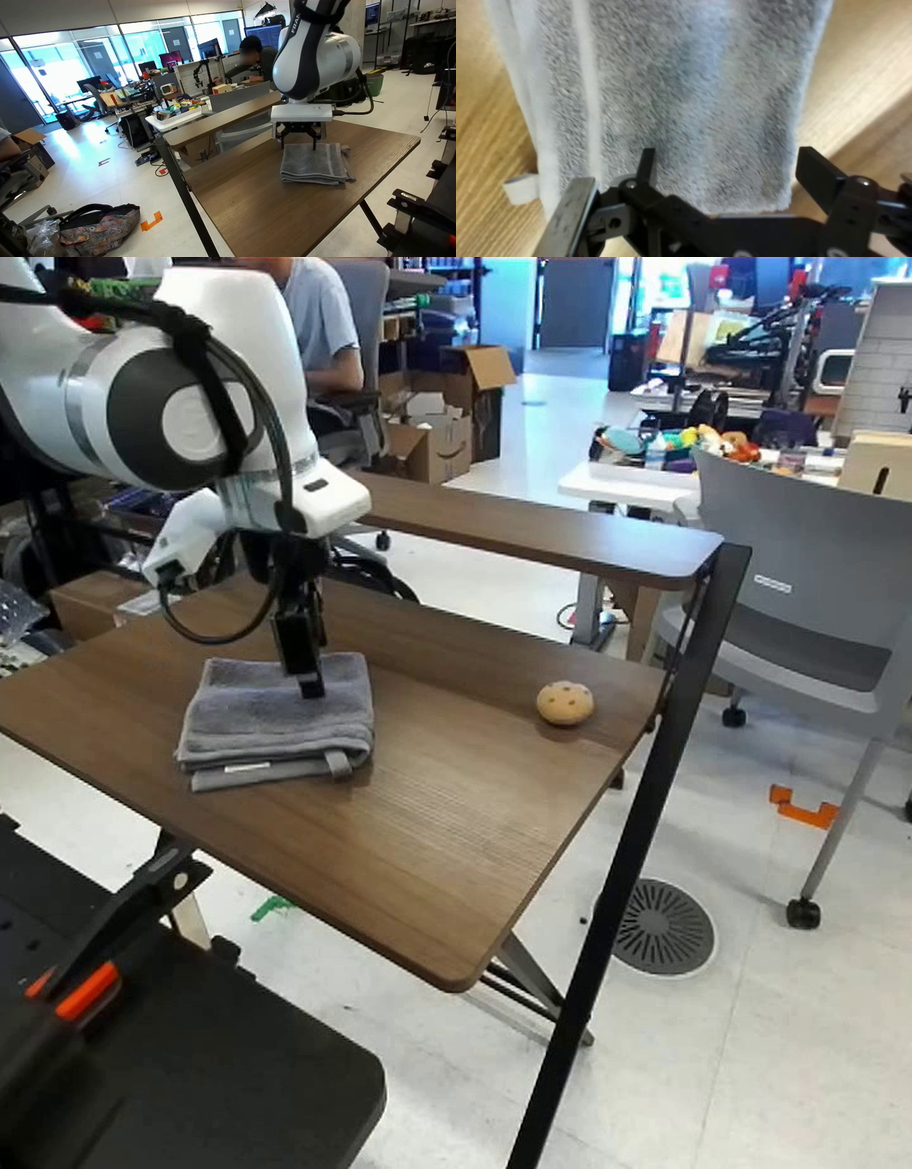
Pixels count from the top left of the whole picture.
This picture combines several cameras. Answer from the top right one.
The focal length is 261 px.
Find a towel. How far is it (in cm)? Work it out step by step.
Location: (677, 103)
Edge pixels: (521, 109), (801, 109)
Apparent span = 801 - 521 = 280 px
Physical span ≈ 19.1 cm
Distance from the camera = focal length · physical span / apparent span = 261 · 19.1 / 280 = 17.8 cm
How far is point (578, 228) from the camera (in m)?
0.087
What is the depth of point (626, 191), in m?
0.109
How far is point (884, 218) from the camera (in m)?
0.114
